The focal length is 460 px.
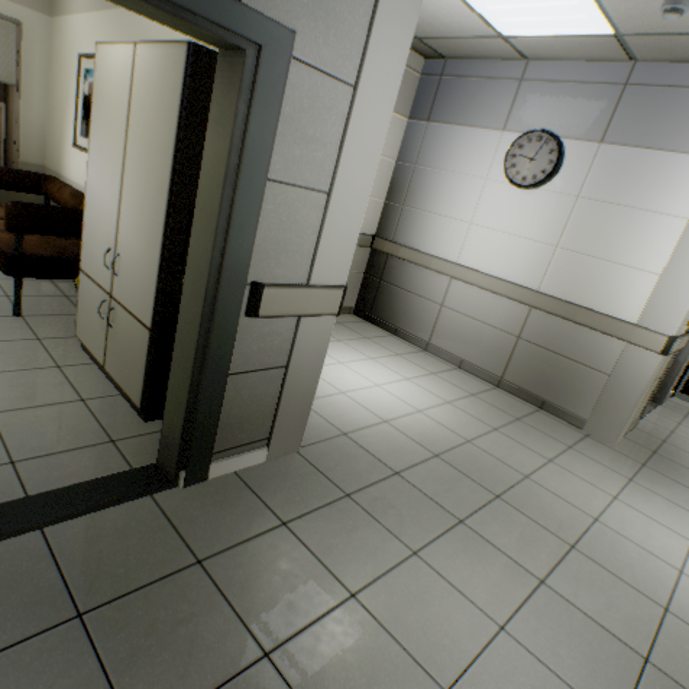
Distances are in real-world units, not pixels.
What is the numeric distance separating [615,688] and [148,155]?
11.1ft

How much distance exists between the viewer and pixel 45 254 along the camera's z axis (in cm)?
372

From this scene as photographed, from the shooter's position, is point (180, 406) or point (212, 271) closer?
point (212, 271)

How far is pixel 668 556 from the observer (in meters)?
3.13

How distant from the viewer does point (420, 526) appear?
2.69 meters

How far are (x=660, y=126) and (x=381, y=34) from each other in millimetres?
3359

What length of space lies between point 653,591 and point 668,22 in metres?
3.82

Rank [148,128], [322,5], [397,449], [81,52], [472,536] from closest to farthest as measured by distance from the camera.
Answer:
[322,5] → [148,128] → [472,536] → [397,449] → [81,52]

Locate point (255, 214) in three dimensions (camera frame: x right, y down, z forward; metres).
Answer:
(-0.40, -0.58, 2.05)

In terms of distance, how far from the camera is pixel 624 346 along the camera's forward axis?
4.52m

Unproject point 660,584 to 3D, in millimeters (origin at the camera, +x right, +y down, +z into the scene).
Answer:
(1832, 1398, 2835)

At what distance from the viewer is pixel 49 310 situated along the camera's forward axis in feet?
13.2

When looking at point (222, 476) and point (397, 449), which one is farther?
point (397, 449)

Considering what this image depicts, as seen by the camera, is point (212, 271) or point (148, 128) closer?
point (212, 271)

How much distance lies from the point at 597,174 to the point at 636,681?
4.11m

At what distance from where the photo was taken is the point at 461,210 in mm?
5517

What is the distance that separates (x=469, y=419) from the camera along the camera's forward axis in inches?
170

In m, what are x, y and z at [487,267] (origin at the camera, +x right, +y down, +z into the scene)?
(1.59, -0.87, 5.36)

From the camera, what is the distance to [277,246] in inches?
88.5

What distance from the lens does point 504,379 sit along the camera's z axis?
5.32m

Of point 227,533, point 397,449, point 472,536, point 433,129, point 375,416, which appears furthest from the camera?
point 433,129

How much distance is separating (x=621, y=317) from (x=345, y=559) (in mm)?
3670

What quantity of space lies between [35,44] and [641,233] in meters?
6.64
